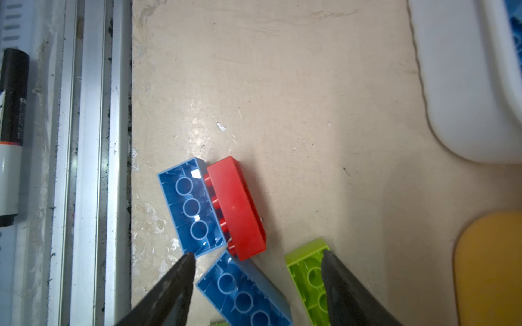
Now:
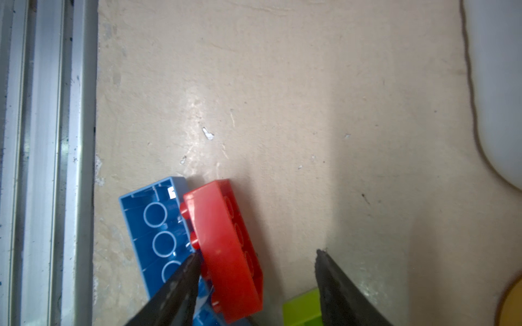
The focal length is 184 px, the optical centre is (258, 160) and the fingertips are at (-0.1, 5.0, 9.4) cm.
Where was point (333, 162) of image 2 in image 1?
[320, 144]
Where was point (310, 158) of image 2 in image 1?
[301, 142]
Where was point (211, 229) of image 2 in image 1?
[227, 191]
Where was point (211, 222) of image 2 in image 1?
[228, 185]
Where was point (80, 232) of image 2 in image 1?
[120, 209]
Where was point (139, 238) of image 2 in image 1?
[172, 204]
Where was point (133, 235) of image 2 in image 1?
[169, 202]
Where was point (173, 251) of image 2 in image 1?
[198, 213]
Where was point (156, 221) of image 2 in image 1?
[185, 190]
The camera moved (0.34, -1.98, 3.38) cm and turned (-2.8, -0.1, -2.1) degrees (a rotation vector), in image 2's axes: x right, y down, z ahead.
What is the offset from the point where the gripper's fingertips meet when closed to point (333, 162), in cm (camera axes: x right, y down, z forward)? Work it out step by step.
Same point in image 1: (320, 144)
Lens distortion: small
With the camera's turn undone = (320, 144) rotated by (2.8, 0.1, 2.1) degrees = (321, 137)
Shift in y = 137 − 162 = -25 px
Pixels from centre = 137 − 160 = -23 px
Depth = (focal length × move down − pixels from centre × move ahead) / shift = (184 × (-1.98) − (-23) × 3.38) / (-25) = (-364.32 − (-77.74)) / (-25) = -286.58 / (-25) = 11.5 cm
Right of the camera = (x − centre x) × depth / focal length = (333 − 258) × 11.5 / 184 = 4.7 cm
Down from the camera = (y − centre y) × depth / focal length = (162 − 160) × 11.5 / 184 = 0.1 cm
Offset = (right, down, depth) − fingertips = (4.7, 0.1, 11.5) − (-0.1, 5.0, 9.4) = (4.8, -4.9, 2.1) cm
Would the fingertips close on that exact spot? no
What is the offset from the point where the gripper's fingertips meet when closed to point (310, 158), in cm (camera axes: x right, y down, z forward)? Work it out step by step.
Same point in image 1: (301, 142)
Lens distortion: small
With the camera's turn undone = (301, 142) rotated by (2.8, 0.1, 2.1) degrees = (302, 134)
Shift in y = 134 − 158 = -24 px
Pixels from centre = 134 − 160 = -26 px
Depth = (focal length × move down − pixels from centre × move ahead) / shift = (184 × (-1.98) − (-26) × 3.38) / (-24) = (-364.32 − (-87.88)) / (-24) = -276.44 / (-24) = 11.5 cm
Right of the camera = (x − centre x) × depth / focal length = (310 − 258) × 11.5 / 184 = 3.2 cm
Down from the camera = (y − centre y) × depth / focal length = (158 − 160) × 11.5 / 184 = -0.1 cm
Offset = (right, down, depth) − fingertips = (3.2, -0.1, 11.5) − (-0.1, 5.0, 9.4) = (3.3, -5.1, 2.1) cm
Would the fingertips close on that exact spot? no
